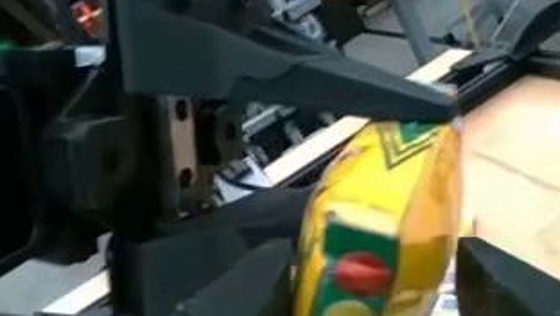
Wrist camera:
**From the camera, how far is pixel (541, 300) (millimeters)? Tell me briefly.**
About 76 mm.

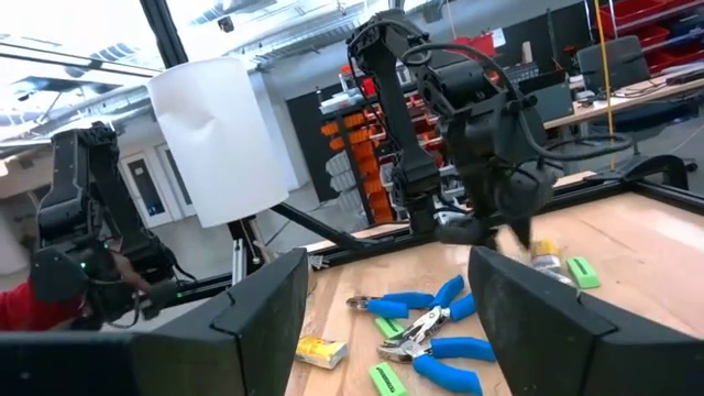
**From the camera, how far is pixel (228, 185) (millimeters)? Tell me briefly.**
About 552 mm.

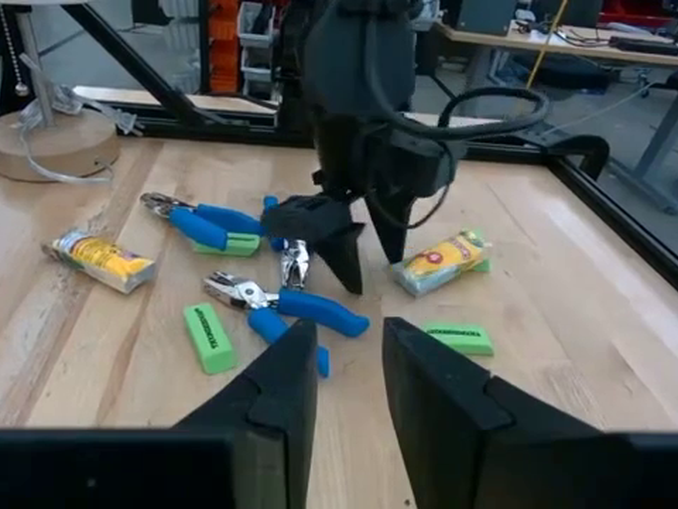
**From the camera, how far is pixel (462, 393) (millimeters)? Tell me briefly.**
About 70 mm.

